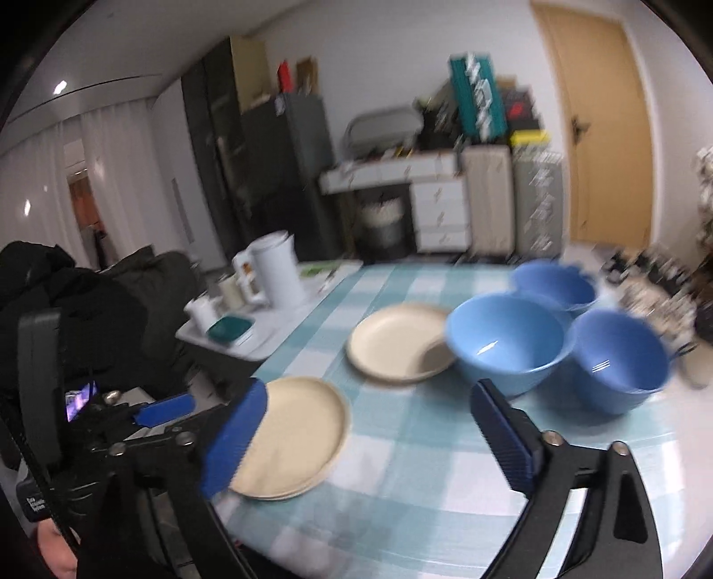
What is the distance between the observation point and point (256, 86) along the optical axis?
1581 mm

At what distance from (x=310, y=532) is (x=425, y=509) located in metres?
0.115

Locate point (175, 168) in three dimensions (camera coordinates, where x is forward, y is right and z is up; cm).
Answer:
(206.2, -202.6, 146.6)

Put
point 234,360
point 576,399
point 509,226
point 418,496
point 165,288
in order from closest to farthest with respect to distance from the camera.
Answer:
1. point 418,496
2. point 576,399
3. point 234,360
4. point 165,288
5. point 509,226

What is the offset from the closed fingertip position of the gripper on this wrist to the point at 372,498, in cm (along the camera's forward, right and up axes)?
(9.6, 0.3, -15.4)

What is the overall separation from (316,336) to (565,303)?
0.461m

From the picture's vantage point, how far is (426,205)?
1.565m

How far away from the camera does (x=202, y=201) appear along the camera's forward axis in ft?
7.141

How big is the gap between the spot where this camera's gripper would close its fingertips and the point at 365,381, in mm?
255

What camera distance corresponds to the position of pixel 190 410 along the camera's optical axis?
0.591ft

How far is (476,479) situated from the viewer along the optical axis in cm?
21.9

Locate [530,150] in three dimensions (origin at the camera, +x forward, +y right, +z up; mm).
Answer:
(1197, 949, 920)

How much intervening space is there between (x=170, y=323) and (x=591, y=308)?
1533 millimetres

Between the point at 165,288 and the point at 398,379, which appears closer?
the point at 398,379

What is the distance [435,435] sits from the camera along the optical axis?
279 millimetres

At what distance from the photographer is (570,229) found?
1624mm

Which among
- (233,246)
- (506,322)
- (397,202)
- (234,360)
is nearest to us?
(506,322)

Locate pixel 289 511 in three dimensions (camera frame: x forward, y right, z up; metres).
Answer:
(0.217, -0.081, -0.212)

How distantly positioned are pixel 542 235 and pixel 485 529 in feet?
5.365

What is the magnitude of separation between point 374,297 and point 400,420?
31.8cm

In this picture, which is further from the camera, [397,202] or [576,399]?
[397,202]

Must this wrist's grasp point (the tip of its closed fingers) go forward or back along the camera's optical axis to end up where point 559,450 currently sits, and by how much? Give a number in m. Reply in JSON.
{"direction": "back", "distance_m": 0.072}

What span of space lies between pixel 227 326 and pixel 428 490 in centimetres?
68.3

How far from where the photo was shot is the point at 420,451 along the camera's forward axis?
265mm

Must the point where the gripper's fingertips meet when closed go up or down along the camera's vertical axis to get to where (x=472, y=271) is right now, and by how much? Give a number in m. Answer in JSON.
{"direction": "up", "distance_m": 0.122}

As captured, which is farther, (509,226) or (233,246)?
(233,246)

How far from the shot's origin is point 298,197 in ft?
5.824
